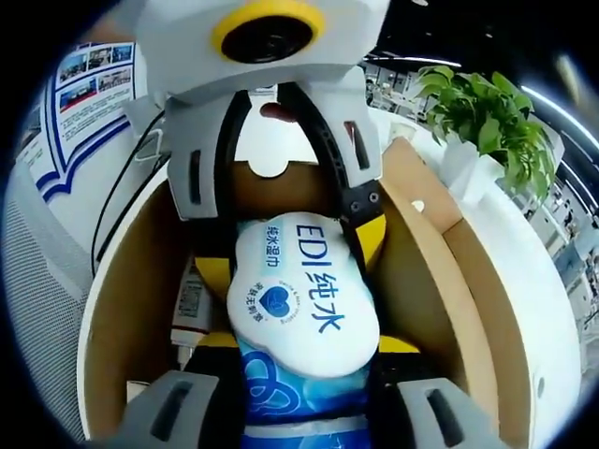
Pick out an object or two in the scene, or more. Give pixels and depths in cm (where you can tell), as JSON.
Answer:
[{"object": "white table", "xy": [533, 310]}, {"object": "pack", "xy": [299, 298], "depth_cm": 8.9}, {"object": "potted plant", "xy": [487, 113]}]

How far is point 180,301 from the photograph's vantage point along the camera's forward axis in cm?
11.1

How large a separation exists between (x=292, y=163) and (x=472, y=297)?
219 mm

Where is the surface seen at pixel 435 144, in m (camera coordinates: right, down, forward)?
(0.580, -0.441, 0.691)

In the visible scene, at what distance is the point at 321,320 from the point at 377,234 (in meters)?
0.060

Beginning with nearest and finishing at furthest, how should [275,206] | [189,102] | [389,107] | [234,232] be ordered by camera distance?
[189,102] → [234,232] → [275,206] → [389,107]

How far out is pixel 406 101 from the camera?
156.45 inches

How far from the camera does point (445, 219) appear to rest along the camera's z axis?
0.193 meters

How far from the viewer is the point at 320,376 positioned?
0.067 metres

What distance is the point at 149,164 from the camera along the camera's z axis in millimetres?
1396

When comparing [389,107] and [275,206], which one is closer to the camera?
[275,206]

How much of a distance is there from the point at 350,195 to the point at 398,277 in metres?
0.051

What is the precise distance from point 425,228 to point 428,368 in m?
0.103

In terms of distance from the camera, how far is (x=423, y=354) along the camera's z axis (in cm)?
7.0

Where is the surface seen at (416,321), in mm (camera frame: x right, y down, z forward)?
(52, 40, 81)

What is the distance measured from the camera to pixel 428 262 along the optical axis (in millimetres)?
84

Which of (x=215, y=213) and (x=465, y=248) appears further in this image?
(x=465, y=248)

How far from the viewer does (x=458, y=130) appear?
0.265 meters
